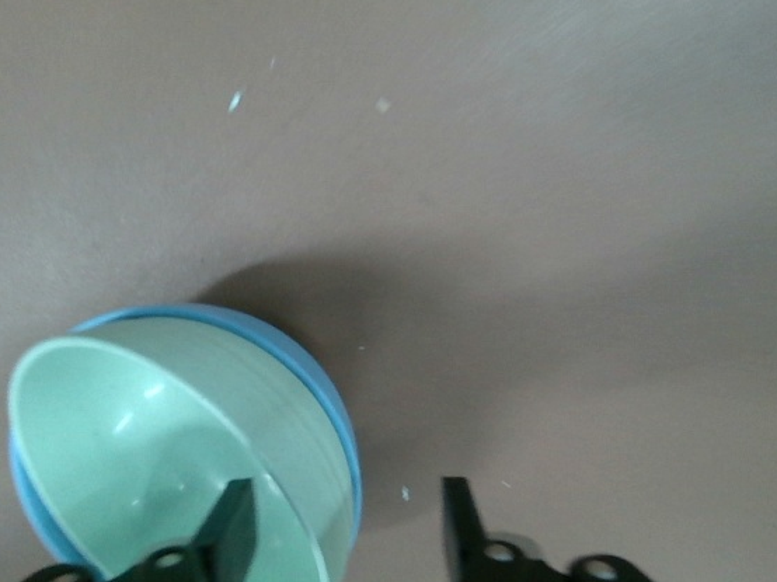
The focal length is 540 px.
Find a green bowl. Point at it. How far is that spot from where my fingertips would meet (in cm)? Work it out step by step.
Where the fingertips would meet: at (347, 502), depth: about 16.4 cm
Green bowl: at (138, 415), depth: about 22.1 cm
Forward = object depth - fingertip depth = 22.1 - 16.4 = 5.7 cm
Right of the fingertips: about -9.0 cm
Down from the fingertips: about -1.4 cm
Total distance = sqrt(forward^2 + right^2 + down^2) = sqrt(5.7^2 + (-9.0)^2 + (-1.4)^2) = 10.7 cm
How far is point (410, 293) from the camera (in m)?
0.220
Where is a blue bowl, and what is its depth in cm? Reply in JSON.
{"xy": [247, 327], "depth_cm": 18.7}
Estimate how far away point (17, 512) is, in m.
0.274
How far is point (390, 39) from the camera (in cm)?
19.6
